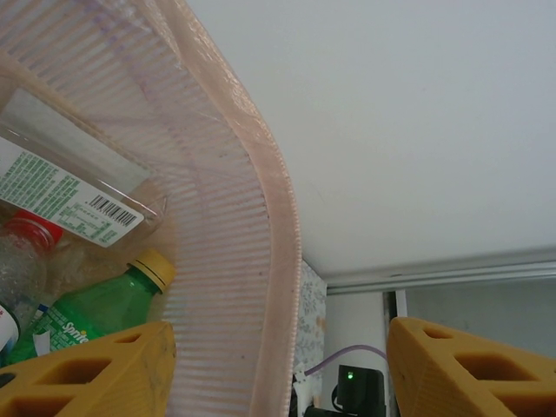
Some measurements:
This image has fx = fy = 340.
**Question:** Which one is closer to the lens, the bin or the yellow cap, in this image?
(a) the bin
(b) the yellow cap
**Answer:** (a) the bin

